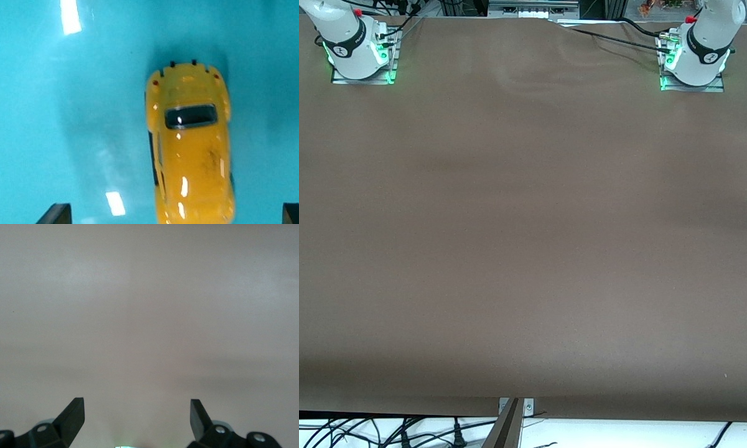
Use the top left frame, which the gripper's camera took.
1. How far should the hand move laterally to line up with the bin seen at <12, 81>?
Options: 0.088 m to the left | 0.088 m to the right
0.088 m to the left
2. What's the image-vertical offset of the bin seen at <12, 81> from the gripper's line in the wrist camera?
Options: 0.057 m down | 0.057 m up
0.057 m up
3. 0.013 m forward along the gripper axis — would that still leave it short of the bin seen at <12, 81>?
Options: No | Yes
Yes
